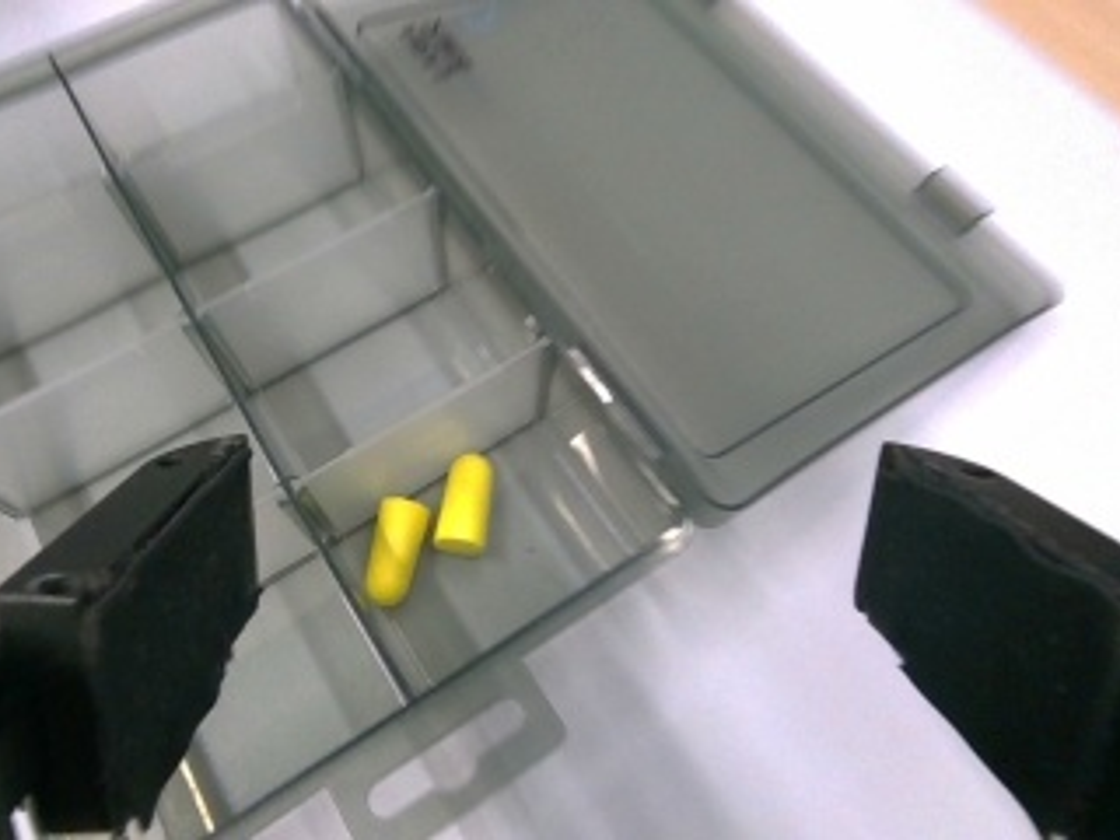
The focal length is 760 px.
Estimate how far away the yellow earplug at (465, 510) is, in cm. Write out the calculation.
Physical size ≈ 2.5 cm
Edges: (457, 554), (477, 455)
Apparent size = √((477 − 457)² + (554 − 455)²) = 101 px
Distance = focal length × physical size ÷ apparent size = 760 × 2.5 ÷ 101 = 18.8 cm
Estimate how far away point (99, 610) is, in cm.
6.0
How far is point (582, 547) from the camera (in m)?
0.188
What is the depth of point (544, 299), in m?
0.176
